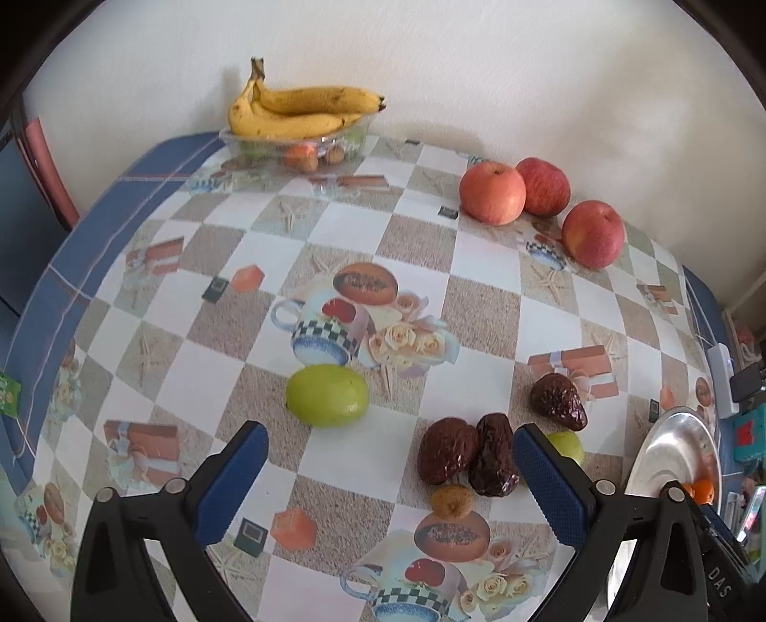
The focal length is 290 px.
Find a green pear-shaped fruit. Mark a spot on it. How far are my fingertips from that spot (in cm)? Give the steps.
Where the fingertips would meet: at (387, 413), depth ≈ 13.1 cm
Green pear-shaped fruit: at (325, 396), depth ≈ 16.5 cm
Ahead = object depth − fingertip depth = 16.5 − 13.1 = 3.4 cm
Right of the fingertips ≈ -3.6 cm
Down from the fingertips ≈ 0.0 cm
Straight-line distance = √(ahead² + right² + down²) = √(3.4² + (-3.6)² + 0.0²) = 5.0 cm
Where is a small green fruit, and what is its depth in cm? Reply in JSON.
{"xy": [568, 443], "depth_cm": 16.0}
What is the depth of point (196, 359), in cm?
20.0
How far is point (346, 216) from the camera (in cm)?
27.5
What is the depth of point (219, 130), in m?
0.391
